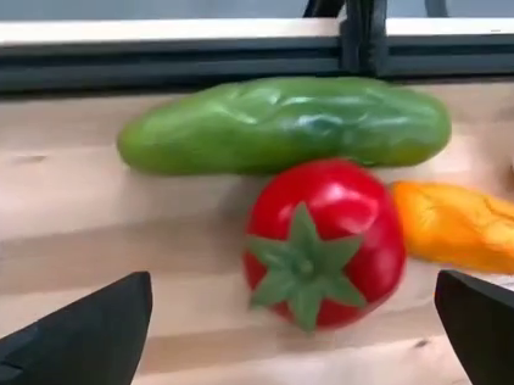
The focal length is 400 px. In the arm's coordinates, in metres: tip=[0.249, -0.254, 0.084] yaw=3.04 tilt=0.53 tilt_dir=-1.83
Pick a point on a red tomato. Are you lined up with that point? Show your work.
Red tomato: pixel (323, 279)
Going straight down, the gripper lands at: (284, 287)
Error right in the picture ≈ 0.013 m
Error up in the picture ≈ 0.002 m
Picture right, in the arm's axes = (cos(yaw), sin(yaw)) = (cos(3.04), sin(3.04)) = (-0.995, 0.101)
Picture up, in the arm's axes = (-sin(yaw), cos(yaw)) = (-0.101, -0.995)
Move = error right × picture right + error up × picture up = 0.013 × (-0.995, 0.101) + 0.002 × (-0.101, -0.995) = (-0.013, -0.001) m
Goal = tip + move = (0.249, -0.254) + (-0.013, -0.001) = (0.236, -0.255) m
Distance to move = √((-0.013)² + (-0.001)²) = 0.013 m
Lined up (within 0.02 m)? 0.013 < 0.02, so yes
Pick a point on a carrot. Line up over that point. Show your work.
Carrot: pixel (482, 233)
Going straight down, the gripper lands at: (284, 287)
Error right in the picture ≈ 0.098 m
Error up in the picture ≈ 0.025 m
Picture right, in the arm's axes = (cos(yaw), sin(yaw)) = (cos(3.04), sin(3.04)) = (-0.995, 0.101)
Picture up, in the arm's axes = (-sin(yaw), cos(yaw)) = (-0.101, -0.995)
Move = error right × picture right + error up × picture up = 0.098 × (-0.995, 0.101) + 0.025 × (-0.101, -0.995) = (-0.100, -0.015) m
Goal = tip + move = (0.249, -0.254) + (-0.100, -0.015) = (0.149, -0.269) m
Distance to move = √((-0.100)² + (-0.015)²) = 0.101 m
Lined up to begin with (within 0.02 m)? 0.101 ≥ 0.02, so no
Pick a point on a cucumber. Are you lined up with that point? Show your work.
Cucumber: pixel (252, 127)
Going straight down, the gripper lands at: (284, 287)
Error right in the picture ≈ -0.011 m
Error up in the picture ≈ 0.068 m
Picture right, in the arm's axes = (cos(yaw), sin(yaw)) = (cos(3.04), sin(3.04)) = (-0.995, 0.101)
Picture up, in the arm's axes = (-sin(yaw), cos(yaw)) = (-0.101, -0.995)
Move = error right × picture right + error up × picture up = -0.011 × (-0.995, 0.101) + 0.068 × (-0.101, -0.995) = (0.004, -0.069) m
Goal = tip + move = (0.249, -0.254) + (0.004, -0.069) = (0.253, -0.323) m
Distance to move = √(0.004² + (-0.069)²) = 0.069 m
Lined up (within 0.02 m)? 0.069 ≥ 0.02, so no
